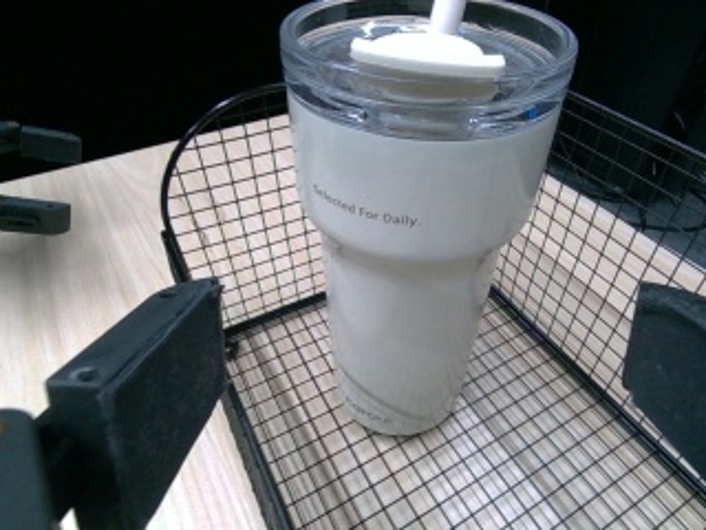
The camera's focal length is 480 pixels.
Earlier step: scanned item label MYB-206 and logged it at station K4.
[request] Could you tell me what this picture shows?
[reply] A white tumbler with a clear rim and a straw stands in a black wire mesh basket on a light wooden table, with dark gripper fingers on either side.
[request] Which one is less deep in the scene, the tumbler at column 418, row 241 or the spot at column 298, row 330? Answer in JSON.
[reply] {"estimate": "tumbler at column 418, row 241"}
[request] In this image, is the spot at column 265, row 484 over 22 in away from the camera? Answer in JSON.
[reply] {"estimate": false}
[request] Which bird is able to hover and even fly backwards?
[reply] The hummingbird
[request] Check whether the distance from the camera to the spot at column 257, row 206 is below 40 in. Answer in JSON.
[reply] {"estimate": true}
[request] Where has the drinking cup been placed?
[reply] Inside the black wire basket
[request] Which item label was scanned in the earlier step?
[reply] MYB-206
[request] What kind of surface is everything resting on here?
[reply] A light wood-grain tabletop
